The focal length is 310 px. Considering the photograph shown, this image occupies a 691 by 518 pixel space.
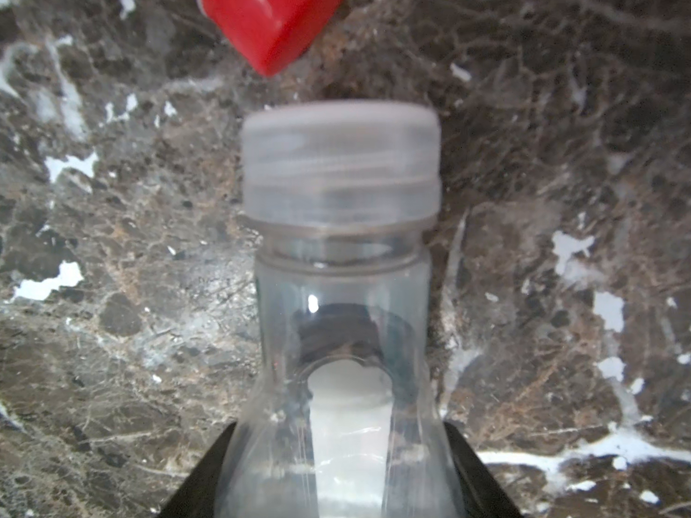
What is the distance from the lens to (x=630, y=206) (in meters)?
0.093

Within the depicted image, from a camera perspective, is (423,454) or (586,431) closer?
(423,454)

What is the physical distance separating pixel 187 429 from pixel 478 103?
0.152 m

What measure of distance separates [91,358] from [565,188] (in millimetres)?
175

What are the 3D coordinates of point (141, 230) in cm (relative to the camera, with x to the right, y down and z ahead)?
(-6.9, -0.9, 10.5)

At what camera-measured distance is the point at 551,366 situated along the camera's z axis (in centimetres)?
10.9

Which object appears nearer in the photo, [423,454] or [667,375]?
[423,454]

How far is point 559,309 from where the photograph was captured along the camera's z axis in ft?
0.338

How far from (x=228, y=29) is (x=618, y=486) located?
0.188 m

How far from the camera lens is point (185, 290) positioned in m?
0.110

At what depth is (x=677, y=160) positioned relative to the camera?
3.50 inches

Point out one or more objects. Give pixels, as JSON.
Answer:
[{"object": "whitish cap", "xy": [341, 165]}]

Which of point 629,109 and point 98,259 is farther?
point 98,259

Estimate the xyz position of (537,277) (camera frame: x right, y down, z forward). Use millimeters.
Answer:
(60, 5, 101)

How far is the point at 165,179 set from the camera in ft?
0.325

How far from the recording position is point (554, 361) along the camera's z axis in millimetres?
108

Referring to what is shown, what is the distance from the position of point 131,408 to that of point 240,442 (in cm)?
7.7

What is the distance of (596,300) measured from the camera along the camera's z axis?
0.102 metres
